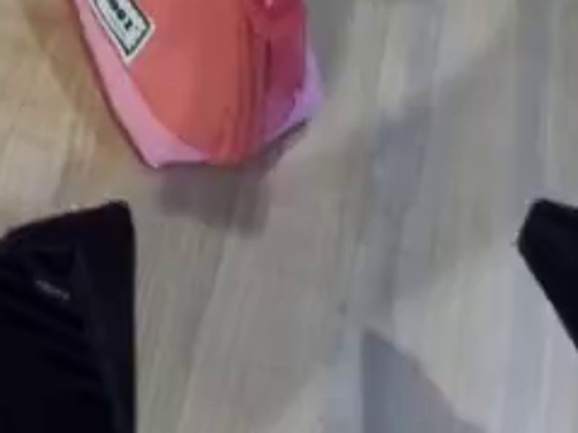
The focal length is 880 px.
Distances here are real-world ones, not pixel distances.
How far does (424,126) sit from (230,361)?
5.14 inches

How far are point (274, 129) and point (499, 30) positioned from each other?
0.14 m

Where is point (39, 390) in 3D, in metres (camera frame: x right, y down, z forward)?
(-0.040, 0.029, 0.141)

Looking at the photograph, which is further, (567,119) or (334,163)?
(567,119)

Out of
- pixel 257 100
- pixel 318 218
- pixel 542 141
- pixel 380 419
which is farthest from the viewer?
pixel 542 141

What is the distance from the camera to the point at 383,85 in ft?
1.24

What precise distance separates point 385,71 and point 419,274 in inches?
3.55

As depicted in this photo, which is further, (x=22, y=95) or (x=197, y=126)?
(x=22, y=95)

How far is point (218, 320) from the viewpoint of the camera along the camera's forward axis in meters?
0.32

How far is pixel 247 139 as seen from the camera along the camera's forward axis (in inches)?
12.10

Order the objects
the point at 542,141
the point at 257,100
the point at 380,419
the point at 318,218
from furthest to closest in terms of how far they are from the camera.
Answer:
the point at 542,141
the point at 318,218
the point at 380,419
the point at 257,100

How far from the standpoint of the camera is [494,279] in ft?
1.16

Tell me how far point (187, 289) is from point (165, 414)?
4.5 centimetres

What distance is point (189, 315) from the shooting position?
315mm

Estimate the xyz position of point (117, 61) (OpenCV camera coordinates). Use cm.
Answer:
(-6.4, -5.8, 32.1)

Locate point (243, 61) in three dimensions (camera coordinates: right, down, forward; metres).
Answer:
(-0.015, -0.050, 0.284)

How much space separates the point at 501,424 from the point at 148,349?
12.6 cm

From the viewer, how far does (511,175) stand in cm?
37.4

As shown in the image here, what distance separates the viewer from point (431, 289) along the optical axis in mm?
344

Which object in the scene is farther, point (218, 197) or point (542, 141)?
point (542, 141)

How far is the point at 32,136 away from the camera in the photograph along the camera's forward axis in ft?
1.07

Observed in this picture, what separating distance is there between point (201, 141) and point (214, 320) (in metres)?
0.06

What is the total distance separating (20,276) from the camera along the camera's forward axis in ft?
0.54
